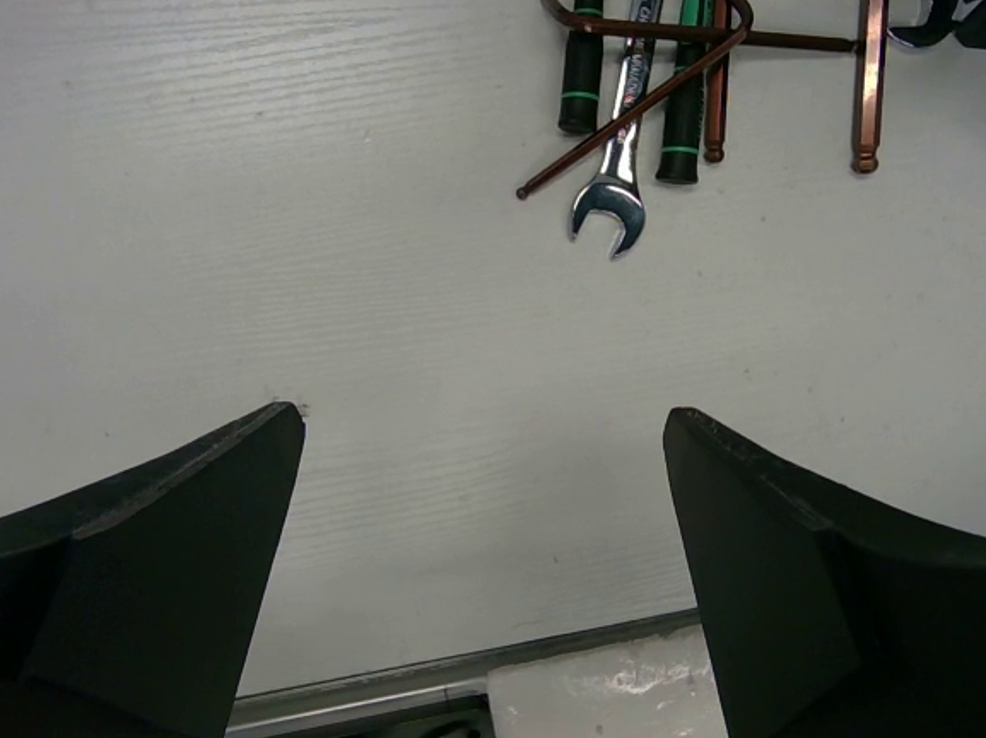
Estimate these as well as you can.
[INFO] the silver wrench seen at column 610, row 195 L/R: Right.
[INFO] the silver wrench seen at column 610, row 195 camera depth: 297mm.
